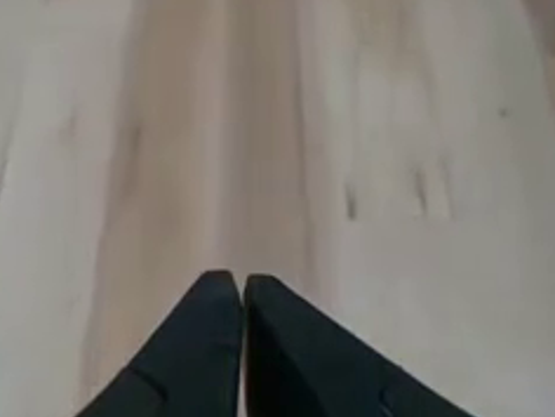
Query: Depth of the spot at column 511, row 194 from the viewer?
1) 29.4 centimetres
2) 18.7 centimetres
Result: 1
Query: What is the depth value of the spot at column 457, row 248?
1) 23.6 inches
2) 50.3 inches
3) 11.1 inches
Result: 3
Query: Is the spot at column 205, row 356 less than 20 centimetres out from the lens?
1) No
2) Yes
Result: 2
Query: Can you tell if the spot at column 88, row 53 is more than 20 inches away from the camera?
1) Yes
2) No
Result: 2
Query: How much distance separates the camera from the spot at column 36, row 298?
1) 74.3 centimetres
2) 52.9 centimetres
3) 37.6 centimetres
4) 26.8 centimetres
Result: 4
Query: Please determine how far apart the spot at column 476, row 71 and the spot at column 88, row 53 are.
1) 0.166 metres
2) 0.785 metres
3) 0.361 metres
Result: 1
